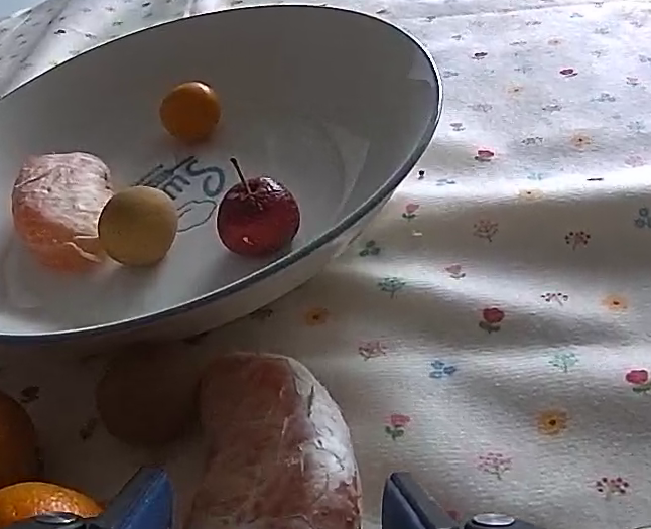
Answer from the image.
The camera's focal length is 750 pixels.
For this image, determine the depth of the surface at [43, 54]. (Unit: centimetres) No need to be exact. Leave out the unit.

43

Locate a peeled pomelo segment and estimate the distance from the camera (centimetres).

[268, 517], 13 cm

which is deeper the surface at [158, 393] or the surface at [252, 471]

surface at [158, 393]

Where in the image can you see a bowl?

[353, 225]

